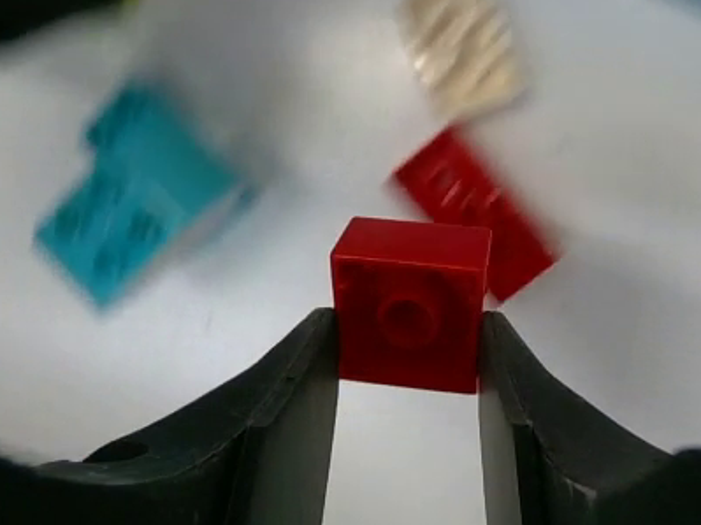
I'm wondering how far point (123,432) is from point (376,201).
Options: 10.7 centimetres | 7.5 centimetres | 5.2 centimetres | 15.2 centimetres
15.2 centimetres

I'm wondering how far point (116,30) is from point (0,150).
Options: 4.9 centimetres | 10.1 centimetres | 3.4 centimetres | 7.0 centimetres
7.0 centimetres

I'm wondering how far point (283,452) is from point (222,129).
Options: 20.3 centimetres | 11.7 centimetres
20.3 centimetres

Find the distance between point (83,57) and the camera.
Options: 28.2 centimetres | 120.4 centimetres | 58.2 centimetres
28.2 centimetres

Is point (116,30) nearer the camera than point (283,452), or is it the reverse?
Options: point (116,30) | point (283,452)
point (283,452)

Depth of point (376,201) from the viewer?
Options: 27.2 centimetres | 48.8 centimetres
27.2 centimetres

What depth does the camera see point (123,432) at?
Options: 7.1 centimetres | 31.5 centimetres | 11.6 centimetres | 19.2 centimetres
31.5 centimetres

From the camera, how far is point (222,129)?
Options: 27.8 centimetres | 16.1 centimetres | 48.0 centimetres
27.8 centimetres

